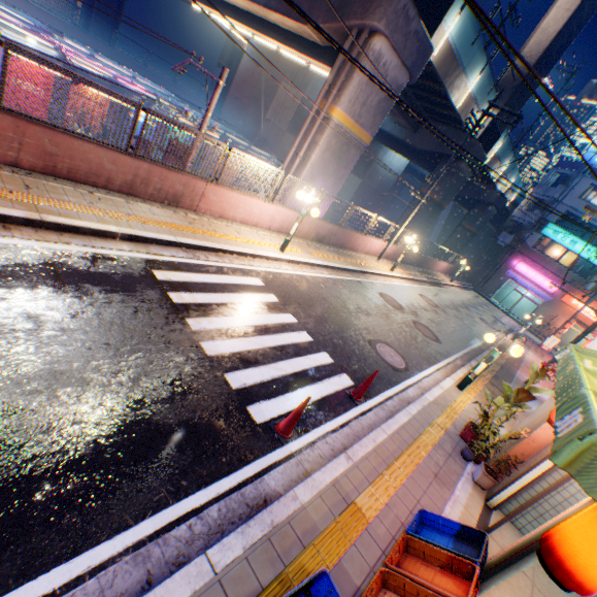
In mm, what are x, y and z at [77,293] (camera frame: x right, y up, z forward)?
(-3602, 73, 5449)

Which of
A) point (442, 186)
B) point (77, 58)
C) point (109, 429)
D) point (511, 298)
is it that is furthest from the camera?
point (511, 298)

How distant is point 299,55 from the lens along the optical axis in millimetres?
16154

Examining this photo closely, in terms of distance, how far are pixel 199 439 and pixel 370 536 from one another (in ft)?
8.66

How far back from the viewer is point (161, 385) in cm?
482

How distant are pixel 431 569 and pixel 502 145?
32.4 m

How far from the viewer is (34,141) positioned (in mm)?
6988

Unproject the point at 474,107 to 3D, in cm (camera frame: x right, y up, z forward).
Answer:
(1117, 1203, 2116)

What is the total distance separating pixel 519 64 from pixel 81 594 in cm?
3028

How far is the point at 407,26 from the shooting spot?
12.8 m

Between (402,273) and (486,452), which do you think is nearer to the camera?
(486,452)

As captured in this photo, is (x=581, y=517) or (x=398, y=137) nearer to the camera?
(x=581, y=517)

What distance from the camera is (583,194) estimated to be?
33.7m

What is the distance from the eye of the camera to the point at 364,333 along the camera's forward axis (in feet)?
34.3

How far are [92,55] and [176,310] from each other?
21.0 metres

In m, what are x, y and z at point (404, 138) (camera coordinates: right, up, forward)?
(8.10, 12.13, 25.46)

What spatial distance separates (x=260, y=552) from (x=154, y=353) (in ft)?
10.5

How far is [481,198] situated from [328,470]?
37.1 m

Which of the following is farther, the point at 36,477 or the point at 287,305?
the point at 287,305

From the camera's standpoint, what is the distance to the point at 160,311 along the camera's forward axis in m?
6.14

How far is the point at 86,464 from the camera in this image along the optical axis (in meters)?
3.49

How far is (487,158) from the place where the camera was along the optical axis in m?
27.4

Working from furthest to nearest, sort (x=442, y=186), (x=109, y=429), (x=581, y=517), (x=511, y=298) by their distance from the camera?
1. (x=511, y=298)
2. (x=442, y=186)
3. (x=109, y=429)
4. (x=581, y=517)
